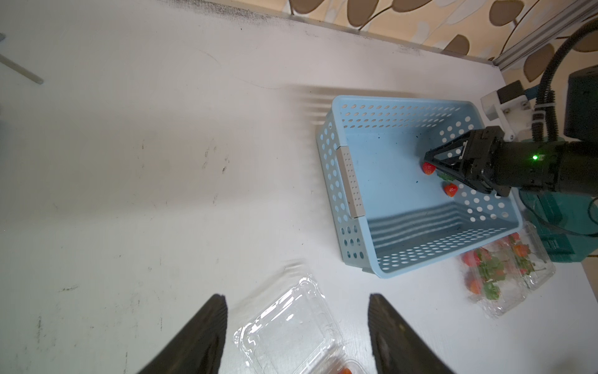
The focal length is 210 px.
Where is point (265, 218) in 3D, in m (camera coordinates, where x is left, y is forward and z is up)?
(0.044, 0.279, -0.040)

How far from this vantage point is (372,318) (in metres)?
0.09

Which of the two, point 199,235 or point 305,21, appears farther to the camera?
point 305,21

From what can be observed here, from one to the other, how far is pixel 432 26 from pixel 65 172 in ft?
2.37

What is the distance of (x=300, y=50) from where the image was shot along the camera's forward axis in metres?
0.38

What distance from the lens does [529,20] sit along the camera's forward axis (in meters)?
0.54

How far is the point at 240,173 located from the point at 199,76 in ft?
0.48

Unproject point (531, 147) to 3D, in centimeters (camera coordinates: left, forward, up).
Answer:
(-31.4, 28.0, 4.8)

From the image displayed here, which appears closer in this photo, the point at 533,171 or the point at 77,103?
the point at 77,103

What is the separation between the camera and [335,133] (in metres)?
0.27

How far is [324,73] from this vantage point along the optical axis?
0.38m

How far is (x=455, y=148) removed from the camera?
1.136 ft

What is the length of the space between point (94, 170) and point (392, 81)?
0.51m

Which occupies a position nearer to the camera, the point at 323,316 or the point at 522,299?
the point at 323,316

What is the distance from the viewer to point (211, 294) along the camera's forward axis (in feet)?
0.78

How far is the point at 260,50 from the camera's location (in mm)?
349

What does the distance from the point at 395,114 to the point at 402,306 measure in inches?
10.95

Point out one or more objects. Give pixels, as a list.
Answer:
- ribbed black cable (549, 78)
